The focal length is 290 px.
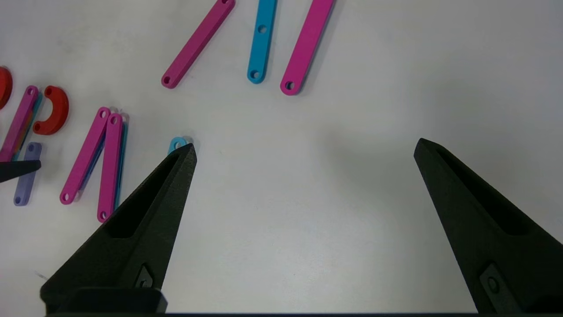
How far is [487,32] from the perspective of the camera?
9.86 inches

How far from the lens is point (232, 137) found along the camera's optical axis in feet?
1.01

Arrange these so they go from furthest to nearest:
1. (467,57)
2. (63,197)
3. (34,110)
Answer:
1. (34,110)
2. (63,197)
3. (467,57)

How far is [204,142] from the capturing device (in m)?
0.32

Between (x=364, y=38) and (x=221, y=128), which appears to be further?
(x=221, y=128)

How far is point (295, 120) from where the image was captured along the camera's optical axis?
0.950ft

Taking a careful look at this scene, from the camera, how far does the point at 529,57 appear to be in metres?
0.24

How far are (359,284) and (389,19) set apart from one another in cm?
25.0

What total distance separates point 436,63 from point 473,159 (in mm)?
92

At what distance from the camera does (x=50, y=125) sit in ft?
1.23

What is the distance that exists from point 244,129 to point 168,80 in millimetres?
118

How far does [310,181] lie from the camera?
278 mm

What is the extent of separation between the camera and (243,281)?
283 millimetres

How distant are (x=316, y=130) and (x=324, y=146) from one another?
0.061ft

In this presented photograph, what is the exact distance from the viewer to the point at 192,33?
0.34 metres

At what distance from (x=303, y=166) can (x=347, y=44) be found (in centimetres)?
12.9

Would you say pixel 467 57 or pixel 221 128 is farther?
pixel 221 128

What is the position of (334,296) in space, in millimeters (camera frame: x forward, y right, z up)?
(258, 46, -121)

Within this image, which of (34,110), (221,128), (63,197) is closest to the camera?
(221,128)

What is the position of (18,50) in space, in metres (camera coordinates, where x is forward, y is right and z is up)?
(0.423, -0.393, 0.165)

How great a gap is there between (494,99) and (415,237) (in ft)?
0.44

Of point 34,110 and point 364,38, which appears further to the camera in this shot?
point 34,110

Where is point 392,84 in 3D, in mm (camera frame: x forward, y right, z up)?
(268, 102, 73)
